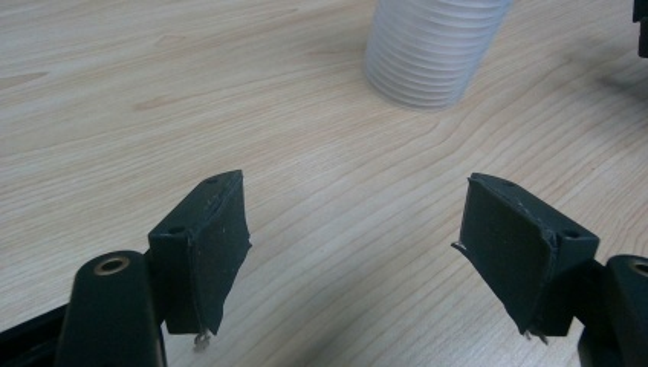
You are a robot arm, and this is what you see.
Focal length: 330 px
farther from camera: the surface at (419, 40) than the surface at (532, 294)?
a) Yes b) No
a)
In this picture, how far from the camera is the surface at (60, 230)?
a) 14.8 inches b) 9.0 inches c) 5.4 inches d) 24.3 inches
c)
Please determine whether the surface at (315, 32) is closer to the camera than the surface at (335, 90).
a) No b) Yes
a)
